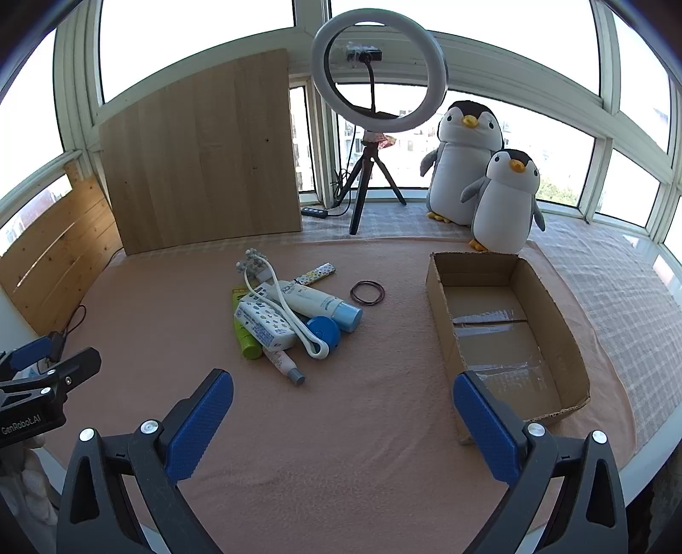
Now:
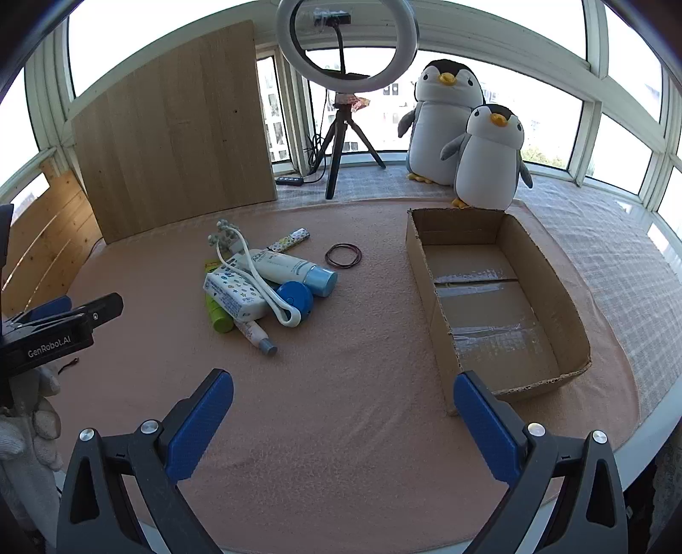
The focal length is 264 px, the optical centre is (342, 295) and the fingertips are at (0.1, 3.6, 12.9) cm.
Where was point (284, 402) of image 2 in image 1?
[311, 427]
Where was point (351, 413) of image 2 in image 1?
[373, 440]
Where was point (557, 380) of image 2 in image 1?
[558, 414]
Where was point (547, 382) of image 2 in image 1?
[549, 416]
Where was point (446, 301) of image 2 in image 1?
[463, 341]
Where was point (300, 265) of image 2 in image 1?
[329, 301]
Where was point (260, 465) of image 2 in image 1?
[285, 484]
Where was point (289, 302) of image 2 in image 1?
[318, 335]
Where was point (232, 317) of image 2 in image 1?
[262, 345]
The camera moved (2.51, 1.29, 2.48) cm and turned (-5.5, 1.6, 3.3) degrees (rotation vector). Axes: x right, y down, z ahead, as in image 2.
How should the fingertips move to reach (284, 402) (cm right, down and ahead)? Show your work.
In image 1: (311, 427)
Lens distortion: too large to triangulate
Depth ≈ 25.0 cm
Right of the camera ≈ -6.0 cm
Down from the camera ≈ 10.9 cm
Offset = (right, down, depth) − fingertips = (-6.0, 10.9, 25.0) − (0.1, 3.6, 12.9) = (-6.1, 7.3, 12.1) cm
Between the fingers? no
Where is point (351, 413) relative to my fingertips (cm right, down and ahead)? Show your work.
In image 1: (373, 440)
Lens distortion: too large to triangulate
Depth ≈ 23.9 cm
Right of the camera ≈ 0.9 cm
Down from the camera ≈ 11.4 cm
Offset = (right, down, depth) − fingertips = (0.9, 11.4, 23.9) − (0.1, 3.6, 12.9) = (0.8, 7.8, 11.0) cm
Between the fingers? no
